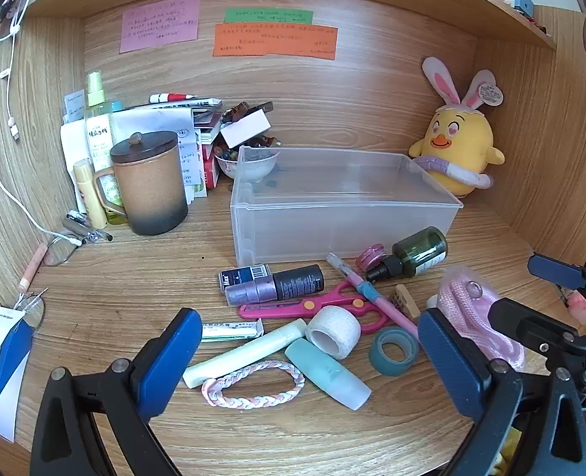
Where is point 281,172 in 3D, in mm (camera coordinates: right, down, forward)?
(-18, -95, 376)

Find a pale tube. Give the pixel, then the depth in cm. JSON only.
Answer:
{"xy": [247, 352], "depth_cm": 17.8}

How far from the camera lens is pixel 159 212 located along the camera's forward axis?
284 mm

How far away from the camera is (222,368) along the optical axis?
167 millimetres

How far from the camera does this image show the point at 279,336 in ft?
0.62

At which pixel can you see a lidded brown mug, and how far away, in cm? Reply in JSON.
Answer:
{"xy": [152, 187], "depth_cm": 26.3}

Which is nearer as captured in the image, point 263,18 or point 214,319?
point 214,319

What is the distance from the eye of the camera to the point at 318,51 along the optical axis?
14.31 inches

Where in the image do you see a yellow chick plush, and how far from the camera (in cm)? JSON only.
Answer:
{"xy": [459, 149], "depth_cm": 35.8}

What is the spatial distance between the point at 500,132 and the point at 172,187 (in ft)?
1.85

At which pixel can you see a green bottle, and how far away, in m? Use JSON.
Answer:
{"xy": [416, 253], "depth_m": 0.242}

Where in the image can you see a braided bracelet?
(253,386)

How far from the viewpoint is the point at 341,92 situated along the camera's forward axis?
16.31 inches

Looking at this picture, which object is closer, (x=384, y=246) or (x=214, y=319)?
(x=214, y=319)

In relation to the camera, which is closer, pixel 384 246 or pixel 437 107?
pixel 384 246

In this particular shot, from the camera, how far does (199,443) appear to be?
128 millimetres

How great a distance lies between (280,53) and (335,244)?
13.19 inches

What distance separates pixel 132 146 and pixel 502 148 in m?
0.60

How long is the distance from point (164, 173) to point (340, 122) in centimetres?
33.1

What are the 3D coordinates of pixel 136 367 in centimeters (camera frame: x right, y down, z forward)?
(-5.2, 4.2, 6.6)

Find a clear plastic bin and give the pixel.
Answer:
(344, 213)

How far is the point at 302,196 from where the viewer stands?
1.282 ft

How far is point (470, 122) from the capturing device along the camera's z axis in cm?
34.2
